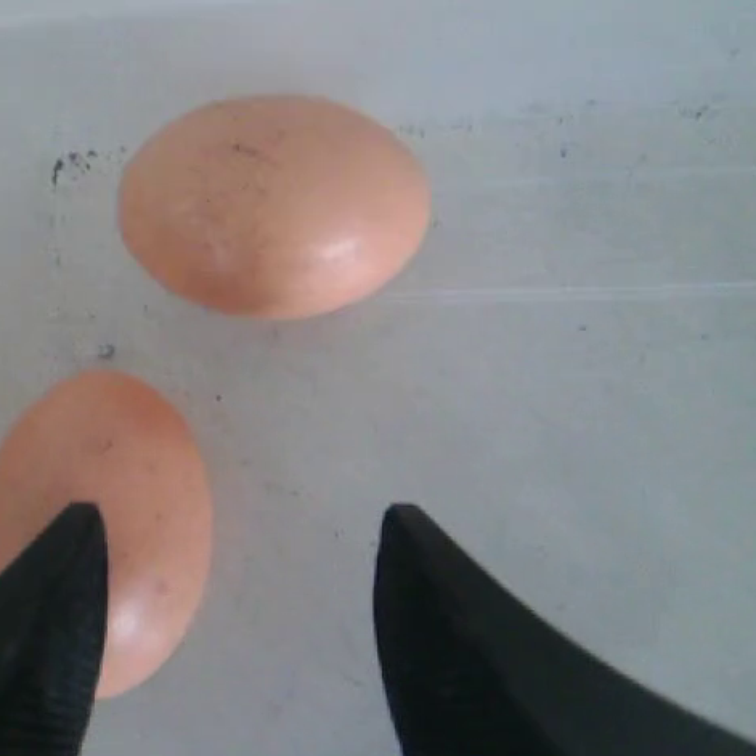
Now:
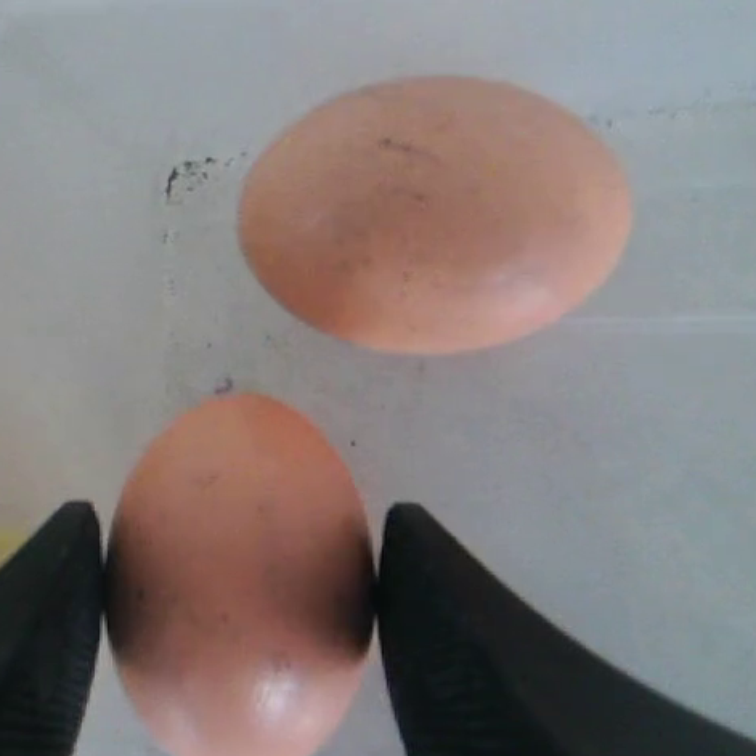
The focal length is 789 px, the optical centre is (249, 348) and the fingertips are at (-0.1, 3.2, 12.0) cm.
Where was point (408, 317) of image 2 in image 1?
[259, 289]
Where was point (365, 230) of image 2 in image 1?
[222, 218]
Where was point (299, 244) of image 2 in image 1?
[168, 230]
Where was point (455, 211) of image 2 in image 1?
[292, 203]
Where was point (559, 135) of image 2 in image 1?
[371, 146]
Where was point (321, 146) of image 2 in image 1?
[184, 150]
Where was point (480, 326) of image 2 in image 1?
[317, 296]
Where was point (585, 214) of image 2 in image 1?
[392, 208]
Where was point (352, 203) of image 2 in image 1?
[210, 196]
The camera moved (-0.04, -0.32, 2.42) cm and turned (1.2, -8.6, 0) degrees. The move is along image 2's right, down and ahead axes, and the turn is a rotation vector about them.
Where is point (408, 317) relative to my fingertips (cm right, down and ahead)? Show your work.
In image 1: (259, 289)
Lens distortion: small
Corrected for the turn = (259, 289) rotated by (-1.2, 8.6, 0) degrees = (378, 305)
Disparity in x = 378 − 408 = -30 px
Pixels from centre = 378 − 249 = 129 px
Depth = (focal length × move right − pixels from centre × move ahead) ÷ disparity = (789 × (-0.04) − 129 × 2.42) ÷ (-30) = (-31.56 − 312.18) ÷ (-30) = -343.74 ÷ (-30) = 11.5 cm
Right of the camera = (x − centre x) × depth ÷ focal length = (408 − 249) × 11.5 ÷ 789 = 2.3 cm
Down from the camera = (y − centre y) × depth ÷ focal length = (317 − 348) × 11.5 ÷ 789 = -0.5 cm
From the fingertips = (right, down, depth) − fingertips = (2.3, -0.5, 11.5) − (-0.1, 3.2, 12.0) = (2.4, -3.7, -0.5) cm
If I closed now, would that point be between the fingertips? no
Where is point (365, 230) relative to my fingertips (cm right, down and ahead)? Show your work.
In image 1: (222, 218)
Lens distortion: small
Corrected for the turn = (222, 218) rotated by (-1.2, 8.6, 0) degrees = (341, 234)
Disparity in x = 341 − 365 = -24 px
Pixels from centre = 341 − 249 = 92 px
Depth = (focal length × move right − pixels from centre × move ahead) ÷ disparity = (789 × (-0.04) − 92 × 2.42) ÷ (-24) = (-31.56 − 222.64) ÷ (-24) = -254.2 ÷ (-24) = 10.6 cm
Right of the camera = (x − centre x) × depth ÷ focal length = (365 − 249) × 10.6 ÷ 789 = 1.6 cm
Down from the camera = (y − centre y) × depth ÷ focal length = (230 − 348) × 10.6 ÷ 789 = -1.6 cm
From the fingertips = (right, down, depth) − fingertips = (1.6, -1.6, 10.6) − (-0.1, 3.2, 12.0) = (1.7, -4.8, -1.4) cm
If I closed now, would that point be between the fingertips? no
